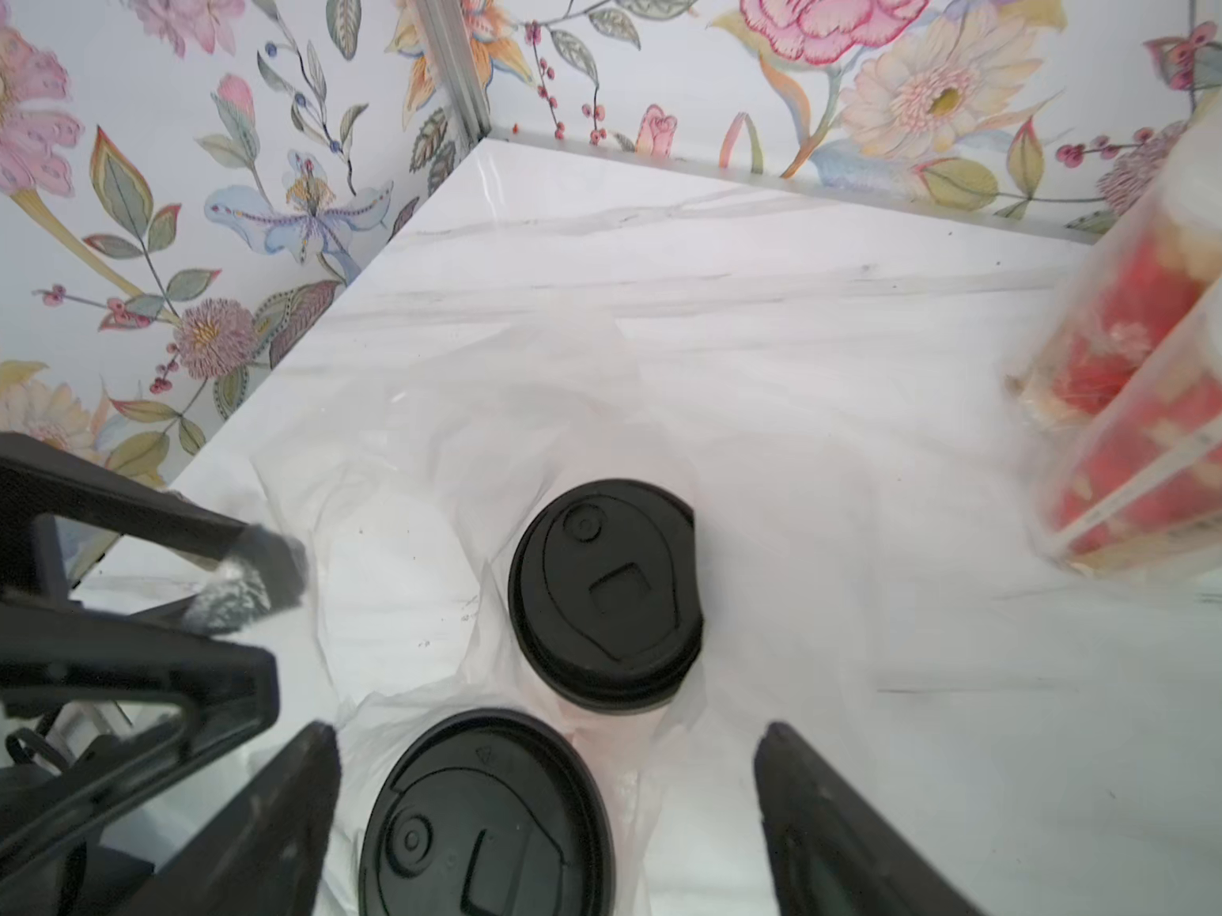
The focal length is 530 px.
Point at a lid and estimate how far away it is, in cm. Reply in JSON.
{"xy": [489, 848], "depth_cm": 17.1}
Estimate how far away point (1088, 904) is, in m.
0.260
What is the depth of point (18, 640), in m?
0.073
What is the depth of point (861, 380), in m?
0.425
